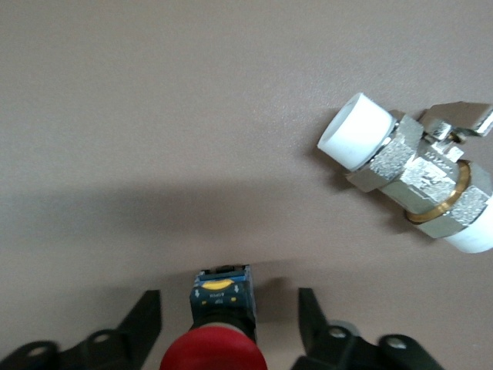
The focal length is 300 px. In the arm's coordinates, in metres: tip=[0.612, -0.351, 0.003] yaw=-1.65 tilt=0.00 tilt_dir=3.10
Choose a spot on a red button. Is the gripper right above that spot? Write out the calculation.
Red button: at (212, 351)
Where the gripper would land: (231, 291)
Offset right in the image ≈ -0.001 m
Offset up in the image ≈ 0.014 m, after correcting for the viewing angle (in raw pixels, the point is below the landing spot)
Image right, in the arm's axes = (cos(yaw), sin(yaw)) = (cos(-1.65), sin(-1.65)) = (-0.079, -0.997)
Image up, in the arm's axes = (-sin(yaw), cos(yaw)) = (0.997, -0.079)
Move = offset right × image right + offset up × image up = -0.001 × (-0.079, -0.997) + 0.014 × (0.997, -0.079) = (0.014, 0.000) m
Target = tip + move = (0.612, -0.351) + (0.014, 0.000) = (0.626, -0.351) m
Distance to move = √(0.014² + 0.000²) = 0.014 m
Lined up (within 0.02 m)? 0.014 < 0.02, so yes
